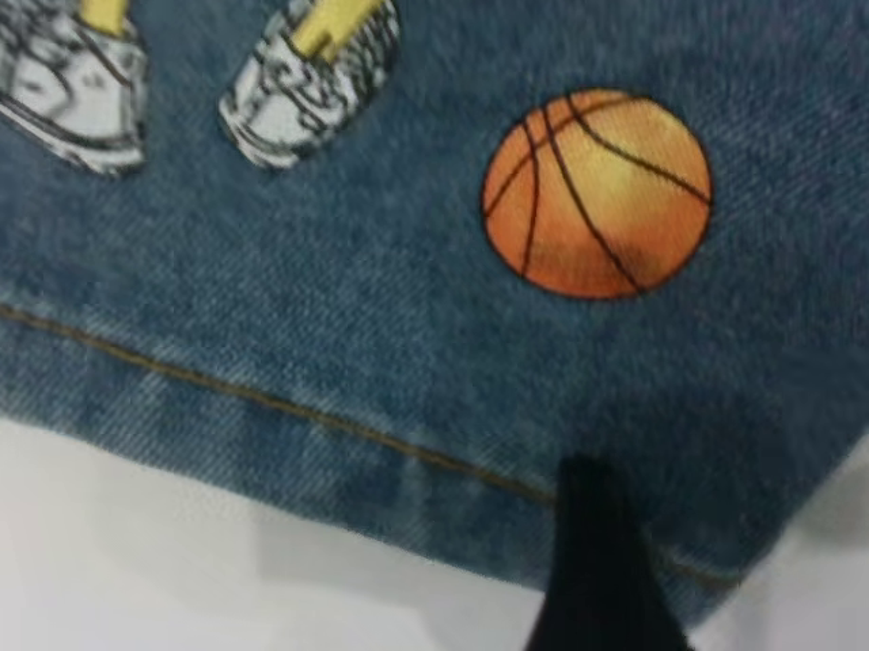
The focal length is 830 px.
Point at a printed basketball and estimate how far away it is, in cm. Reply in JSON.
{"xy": [599, 186], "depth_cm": 10.6}
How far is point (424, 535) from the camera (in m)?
0.124
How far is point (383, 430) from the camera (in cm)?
11.9
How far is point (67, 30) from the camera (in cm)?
10.3
